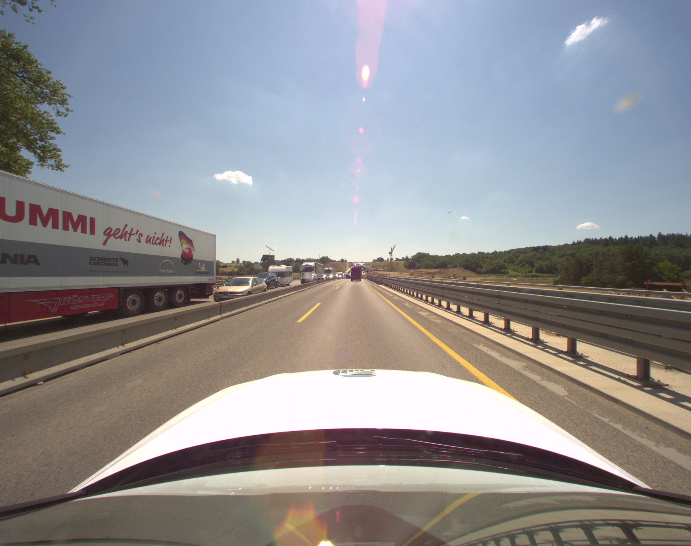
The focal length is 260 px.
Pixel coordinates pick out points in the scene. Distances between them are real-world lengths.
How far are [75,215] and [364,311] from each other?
9715mm

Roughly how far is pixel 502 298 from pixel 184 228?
44.7ft

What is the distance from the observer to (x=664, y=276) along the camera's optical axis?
73.9m

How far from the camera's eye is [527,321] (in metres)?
5.30

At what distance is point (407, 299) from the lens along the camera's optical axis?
14.5 m

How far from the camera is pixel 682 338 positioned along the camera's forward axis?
285 cm

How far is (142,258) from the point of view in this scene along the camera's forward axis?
32.8 ft

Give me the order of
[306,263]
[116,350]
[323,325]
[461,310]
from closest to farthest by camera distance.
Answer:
[116,350] < [323,325] < [461,310] < [306,263]

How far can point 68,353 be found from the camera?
13.5ft

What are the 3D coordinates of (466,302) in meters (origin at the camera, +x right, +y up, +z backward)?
(3.68, -0.98, -8.16)

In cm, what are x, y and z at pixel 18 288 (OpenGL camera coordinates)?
(-813, -40, -633)

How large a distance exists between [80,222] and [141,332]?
5232 millimetres

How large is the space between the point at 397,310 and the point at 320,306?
3612 millimetres

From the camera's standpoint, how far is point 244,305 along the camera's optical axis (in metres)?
10.8

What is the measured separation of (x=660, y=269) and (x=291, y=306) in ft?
360

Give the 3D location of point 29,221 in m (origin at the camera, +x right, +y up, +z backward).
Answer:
(-8.20, 1.25, -6.62)

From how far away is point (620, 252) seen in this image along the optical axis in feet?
254

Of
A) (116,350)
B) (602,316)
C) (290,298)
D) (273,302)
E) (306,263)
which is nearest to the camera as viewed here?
(602,316)

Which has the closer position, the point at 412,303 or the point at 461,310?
the point at 461,310

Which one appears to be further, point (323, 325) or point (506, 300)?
point (323, 325)

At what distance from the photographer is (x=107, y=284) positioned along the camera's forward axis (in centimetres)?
855

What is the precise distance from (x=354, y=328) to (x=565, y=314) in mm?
4693

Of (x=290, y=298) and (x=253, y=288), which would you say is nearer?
(x=253, y=288)
